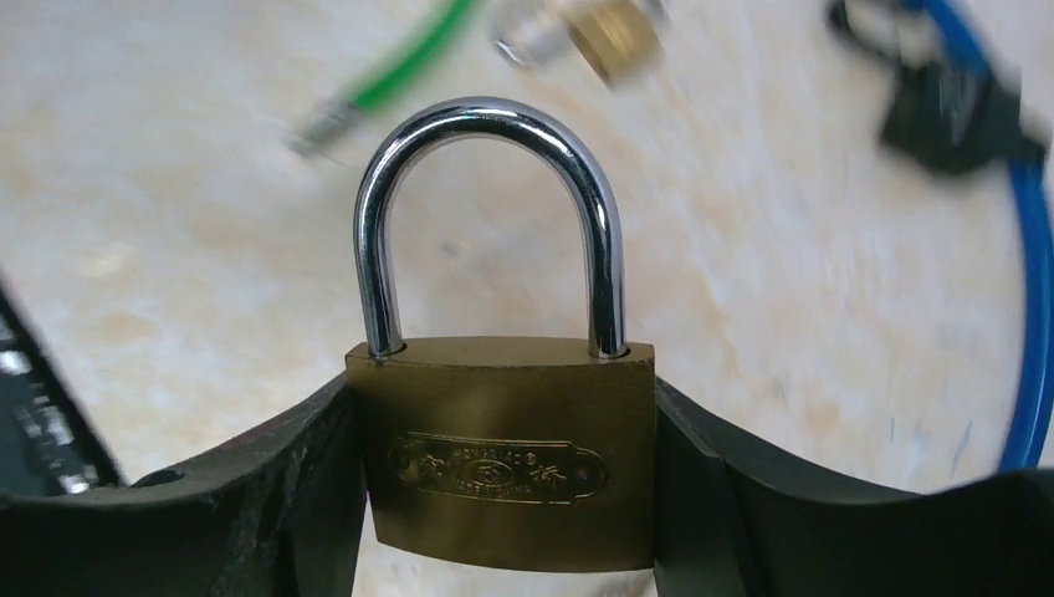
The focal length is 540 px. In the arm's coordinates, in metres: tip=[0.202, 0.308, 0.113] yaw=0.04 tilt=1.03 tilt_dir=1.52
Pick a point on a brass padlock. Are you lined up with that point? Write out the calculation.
Brass padlock: at (504, 459)
Spot straight below the gripper: (513, 376)
Offset right in the picture ≈ -0.006 m
Offset up in the picture ≈ -0.018 m
Picture right, in the arm's axes = (cos(yaw), sin(yaw)) = (cos(0.04), sin(0.04)) = (0.999, 0.040)
Picture up, in the arm's axes = (-sin(yaw), cos(yaw)) = (-0.040, 0.999)
Move = offset right · picture right + offset up · picture up = -0.006 · (0.999, 0.040) + (-0.018) · (-0.040, 0.999) = (-0.005, -0.018) m
Goal = tip + move = (0.202, 0.308) + (-0.005, -0.018) = (0.197, 0.290) m
Distance to move = √((-0.005)² + (-0.018)²) = 0.019 m
Lined up (within 0.02 m)? 0.019 < 0.02, so yes
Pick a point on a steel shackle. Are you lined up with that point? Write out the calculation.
Steel shackle: at (484, 187)
Spot straight below the gripper: (513, 376)
Offset right in the picture ≈ -0.002 m
Offset up in the picture ≈ 0.088 m
Picture right, in the arm's axes = (cos(yaw), sin(yaw)) = (cos(0.04), sin(0.04)) = (0.999, 0.040)
Picture up, in the arm's axes = (-sin(yaw), cos(yaw)) = (-0.040, 0.999)
Move = offset right · picture right + offset up · picture up = -0.002 · (0.999, 0.040) + 0.088 · (-0.040, 0.999) = (-0.006, 0.088) m
Goal = tip + move = (0.202, 0.308) + (-0.006, 0.088) = (0.196, 0.396) m
Distance to move = √((-0.006)² + 0.088²) = 0.088 m
Lined up (within 0.02 m)? 0.088 ≥ 0.02, so no
